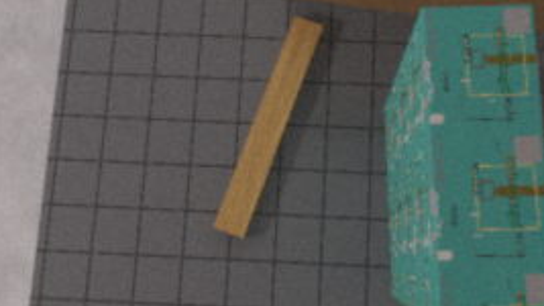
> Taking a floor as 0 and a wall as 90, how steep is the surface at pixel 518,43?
0 degrees
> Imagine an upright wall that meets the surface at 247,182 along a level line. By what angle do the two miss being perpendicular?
0 degrees
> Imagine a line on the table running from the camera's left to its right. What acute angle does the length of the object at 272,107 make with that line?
69 degrees
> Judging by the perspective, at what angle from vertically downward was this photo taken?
9 degrees
